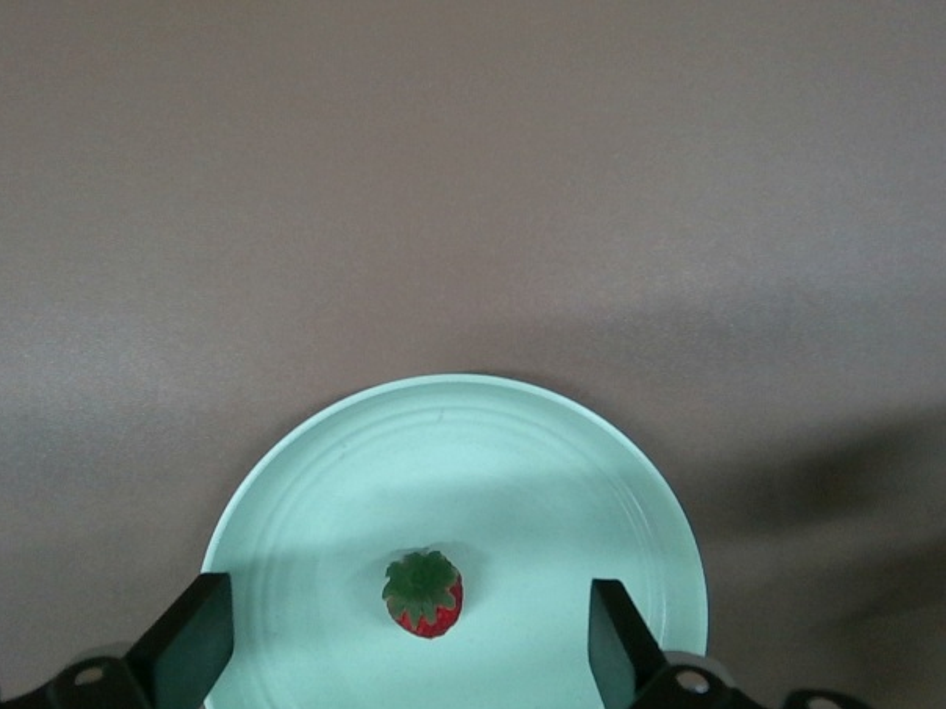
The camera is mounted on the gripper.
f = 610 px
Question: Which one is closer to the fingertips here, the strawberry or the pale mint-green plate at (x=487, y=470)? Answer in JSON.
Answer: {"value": "strawberry"}

